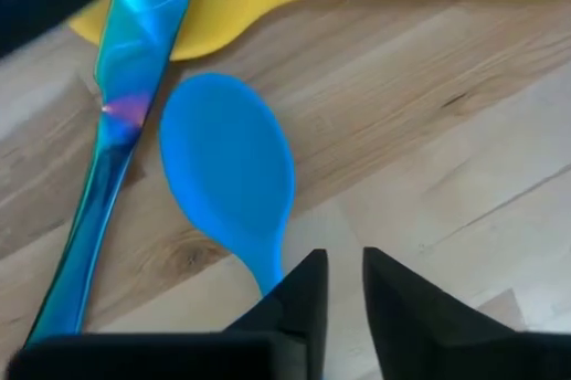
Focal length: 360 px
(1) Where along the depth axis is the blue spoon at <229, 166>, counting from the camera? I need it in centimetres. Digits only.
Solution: 12.3
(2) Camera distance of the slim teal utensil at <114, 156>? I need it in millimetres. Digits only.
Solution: 122
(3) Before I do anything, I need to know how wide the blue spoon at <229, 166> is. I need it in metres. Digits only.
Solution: 0.043
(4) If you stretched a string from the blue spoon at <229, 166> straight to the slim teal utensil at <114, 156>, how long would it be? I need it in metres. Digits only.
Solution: 0.039
